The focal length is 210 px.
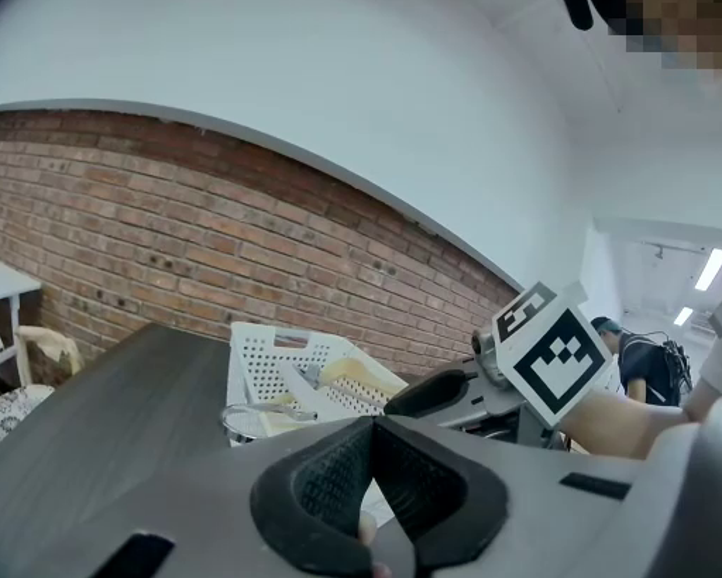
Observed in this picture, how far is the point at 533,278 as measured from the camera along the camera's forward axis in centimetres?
108.6

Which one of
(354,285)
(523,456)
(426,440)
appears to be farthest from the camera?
(354,285)

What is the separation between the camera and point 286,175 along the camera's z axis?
0.693 m

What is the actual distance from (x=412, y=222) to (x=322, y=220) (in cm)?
38.6

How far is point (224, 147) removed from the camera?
601 millimetres

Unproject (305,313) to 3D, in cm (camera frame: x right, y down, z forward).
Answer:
(-21.0, 9.1, 78.6)

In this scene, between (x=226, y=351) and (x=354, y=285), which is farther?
(x=354, y=285)

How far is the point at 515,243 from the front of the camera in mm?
966

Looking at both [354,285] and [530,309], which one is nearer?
[530,309]

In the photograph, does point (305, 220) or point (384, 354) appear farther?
point (384, 354)

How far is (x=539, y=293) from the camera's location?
135mm

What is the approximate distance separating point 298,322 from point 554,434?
30.67 inches

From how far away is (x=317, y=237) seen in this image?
2.508 feet

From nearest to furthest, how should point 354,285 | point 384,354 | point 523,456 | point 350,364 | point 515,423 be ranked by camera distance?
point 523,456 < point 515,423 < point 350,364 < point 354,285 < point 384,354

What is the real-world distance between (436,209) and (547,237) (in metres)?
0.940

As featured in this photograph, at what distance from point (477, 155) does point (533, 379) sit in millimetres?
1030

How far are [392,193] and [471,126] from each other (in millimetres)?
552

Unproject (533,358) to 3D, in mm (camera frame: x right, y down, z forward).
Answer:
(105, 41, 103)

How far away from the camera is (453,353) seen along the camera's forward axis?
3.623 ft

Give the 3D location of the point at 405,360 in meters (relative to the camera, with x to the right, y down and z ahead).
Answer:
(0.217, 0.348, 0.987)

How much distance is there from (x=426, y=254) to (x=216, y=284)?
0.850 metres

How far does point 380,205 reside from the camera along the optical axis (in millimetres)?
830

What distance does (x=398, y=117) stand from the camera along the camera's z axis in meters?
0.656
